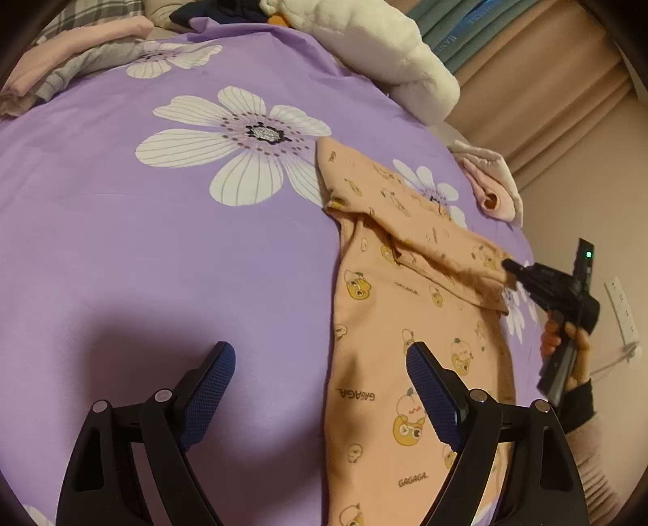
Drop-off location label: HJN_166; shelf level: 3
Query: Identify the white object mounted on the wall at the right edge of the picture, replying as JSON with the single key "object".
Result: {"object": "power strip"}
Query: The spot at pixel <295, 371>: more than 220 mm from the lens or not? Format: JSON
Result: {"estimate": false}
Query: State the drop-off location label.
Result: The drop-off location label is HJN_166.
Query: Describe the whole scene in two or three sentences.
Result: A peach garment with a cartoon print lies partly folded on a bed covered with a purple sheet patterned with large white flowers. Folded fabrics and a puffy white item sit along the far side of the bed, near beige and teal curtains. Two black gripper fingers reach in from the bottom, and at the right a person's hand holds another black handheld device.
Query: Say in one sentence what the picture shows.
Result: The picture shows a gripper's view of a peach printed garment laid out on a purple floral bedsheet, with a person holding a black device on the right.
